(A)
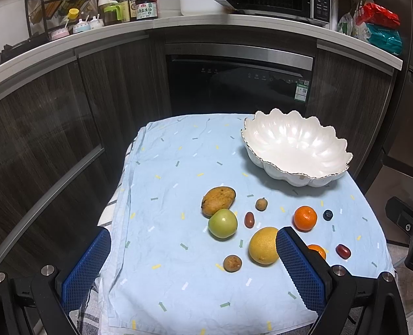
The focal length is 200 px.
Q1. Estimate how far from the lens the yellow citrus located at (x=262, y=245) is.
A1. 26 cm.

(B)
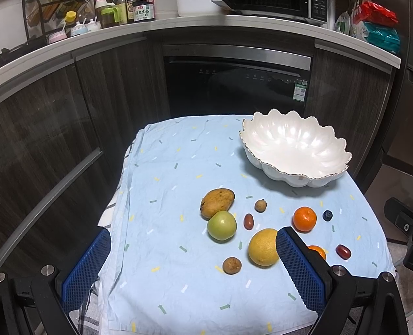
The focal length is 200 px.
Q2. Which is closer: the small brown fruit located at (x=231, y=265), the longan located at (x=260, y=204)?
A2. The small brown fruit.

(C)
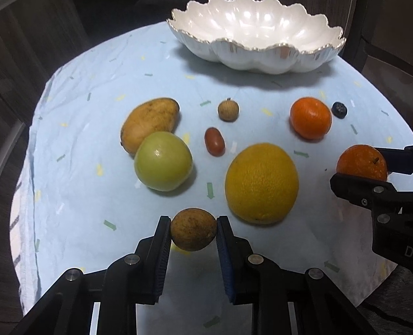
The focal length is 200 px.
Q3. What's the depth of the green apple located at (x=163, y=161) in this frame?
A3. 14 cm.

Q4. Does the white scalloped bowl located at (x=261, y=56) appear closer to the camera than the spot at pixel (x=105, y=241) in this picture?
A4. No.

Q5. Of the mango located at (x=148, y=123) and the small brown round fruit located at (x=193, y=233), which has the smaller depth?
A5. The small brown round fruit.

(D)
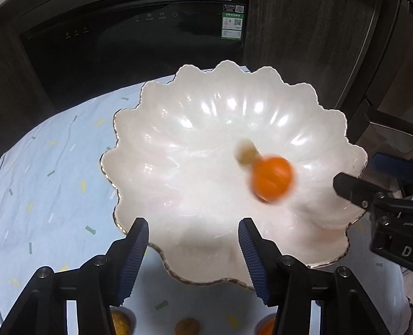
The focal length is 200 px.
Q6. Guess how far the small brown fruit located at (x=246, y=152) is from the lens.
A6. 24 cm.

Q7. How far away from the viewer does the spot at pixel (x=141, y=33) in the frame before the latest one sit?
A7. 37 cm.

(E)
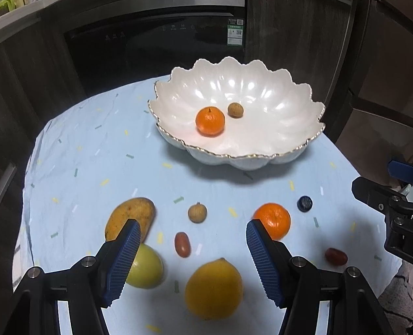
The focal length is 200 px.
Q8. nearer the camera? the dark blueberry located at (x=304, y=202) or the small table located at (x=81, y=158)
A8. The dark blueberry.

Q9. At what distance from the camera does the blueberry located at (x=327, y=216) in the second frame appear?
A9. 33 cm.

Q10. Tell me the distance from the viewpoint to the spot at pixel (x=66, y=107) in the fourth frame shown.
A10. 52 cm.

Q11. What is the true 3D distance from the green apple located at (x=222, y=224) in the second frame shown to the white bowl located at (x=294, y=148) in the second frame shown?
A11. 33 cm.

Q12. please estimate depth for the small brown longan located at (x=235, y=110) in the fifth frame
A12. 34 cm.

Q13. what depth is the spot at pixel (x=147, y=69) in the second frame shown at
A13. 75 cm.

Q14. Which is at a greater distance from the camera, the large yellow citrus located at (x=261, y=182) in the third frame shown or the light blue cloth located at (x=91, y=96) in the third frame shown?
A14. The light blue cloth.

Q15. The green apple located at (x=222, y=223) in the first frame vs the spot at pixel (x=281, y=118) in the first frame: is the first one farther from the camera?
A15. No.

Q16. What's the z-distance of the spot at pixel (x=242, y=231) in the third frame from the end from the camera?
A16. 15 cm.

